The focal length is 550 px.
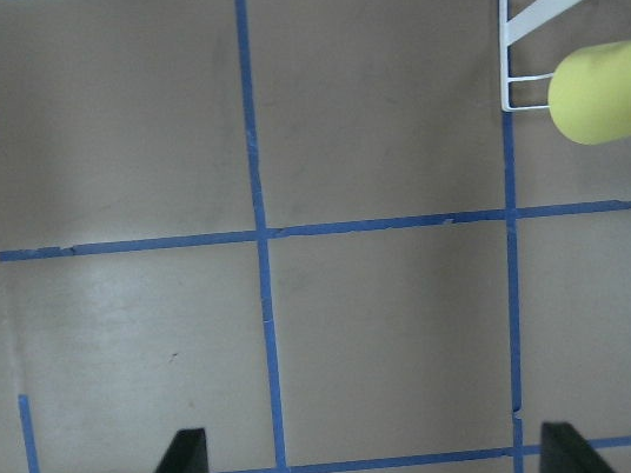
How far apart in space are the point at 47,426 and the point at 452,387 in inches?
15.76

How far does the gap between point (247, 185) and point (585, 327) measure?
1.163 ft

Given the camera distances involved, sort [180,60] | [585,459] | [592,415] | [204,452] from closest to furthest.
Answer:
[585,459]
[204,452]
[180,60]
[592,415]

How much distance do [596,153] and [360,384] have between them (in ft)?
1.03

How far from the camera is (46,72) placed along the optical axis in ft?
1.66

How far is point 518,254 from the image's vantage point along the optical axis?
519 millimetres

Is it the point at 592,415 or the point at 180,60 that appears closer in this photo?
the point at 180,60

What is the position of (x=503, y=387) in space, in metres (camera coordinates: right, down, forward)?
(0.185, 0.149, 0.534)

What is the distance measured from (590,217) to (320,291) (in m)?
0.27

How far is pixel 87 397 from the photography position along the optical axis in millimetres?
540

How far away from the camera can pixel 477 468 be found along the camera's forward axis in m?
0.54

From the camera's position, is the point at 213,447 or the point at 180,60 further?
the point at 213,447

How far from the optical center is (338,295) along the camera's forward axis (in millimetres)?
526

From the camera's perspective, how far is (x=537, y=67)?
50.0 cm

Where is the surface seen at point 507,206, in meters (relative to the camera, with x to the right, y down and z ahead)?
(0.182, -0.028, 0.514)

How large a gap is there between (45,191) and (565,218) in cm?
49.0

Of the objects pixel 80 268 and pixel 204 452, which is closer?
pixel 204 452

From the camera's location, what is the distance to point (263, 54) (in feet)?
1.64

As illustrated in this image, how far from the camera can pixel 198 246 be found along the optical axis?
52.2 centimetres

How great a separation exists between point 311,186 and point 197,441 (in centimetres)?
39.1

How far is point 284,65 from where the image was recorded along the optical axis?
0.50m

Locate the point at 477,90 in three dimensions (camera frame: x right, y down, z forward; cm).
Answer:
(14.9, -13.5, 50.3)

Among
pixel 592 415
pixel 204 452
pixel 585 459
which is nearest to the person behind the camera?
pixel 585 459
